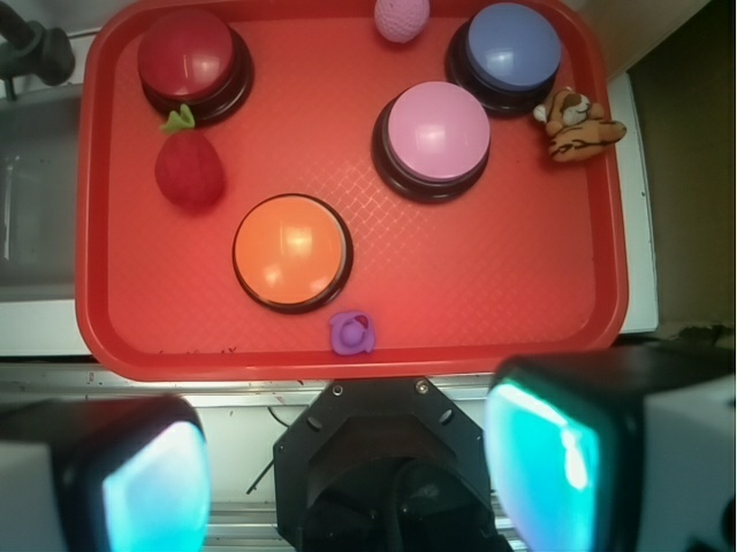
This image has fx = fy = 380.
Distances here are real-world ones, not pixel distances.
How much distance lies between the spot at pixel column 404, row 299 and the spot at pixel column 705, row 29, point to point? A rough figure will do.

Approximately 0.29 m.

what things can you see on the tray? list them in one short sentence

there are four round buttons, a strawberry-like toy, a tiger-like toy, a pink textured ball and a small purple toy.

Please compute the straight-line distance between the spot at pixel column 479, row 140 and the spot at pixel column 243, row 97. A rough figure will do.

Approximately 0.18 m.

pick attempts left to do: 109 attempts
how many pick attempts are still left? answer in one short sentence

there are 109 attempts left.

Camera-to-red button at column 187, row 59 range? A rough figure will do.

Approximately 0.26 m.

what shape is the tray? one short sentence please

it's a rectangle with rounded corners.

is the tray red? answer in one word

yes

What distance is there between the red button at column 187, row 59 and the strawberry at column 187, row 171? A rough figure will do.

Approximately 0.09 m.

